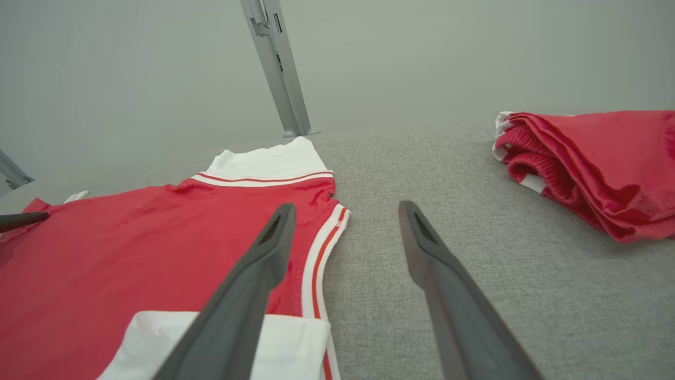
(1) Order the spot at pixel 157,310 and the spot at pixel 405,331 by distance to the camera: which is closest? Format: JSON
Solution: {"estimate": "spot at pixel 405,331"}
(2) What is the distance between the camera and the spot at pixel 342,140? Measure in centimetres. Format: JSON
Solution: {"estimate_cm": 34.5}
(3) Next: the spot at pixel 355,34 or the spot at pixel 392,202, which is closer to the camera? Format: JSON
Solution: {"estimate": "spot at pixel 392,202"}
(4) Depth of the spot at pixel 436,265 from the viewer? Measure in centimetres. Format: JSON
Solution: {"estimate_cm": 7.7}
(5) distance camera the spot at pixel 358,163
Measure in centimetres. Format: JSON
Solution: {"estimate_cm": 28.6}
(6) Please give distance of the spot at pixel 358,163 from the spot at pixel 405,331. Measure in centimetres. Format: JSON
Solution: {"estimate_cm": 17.6}
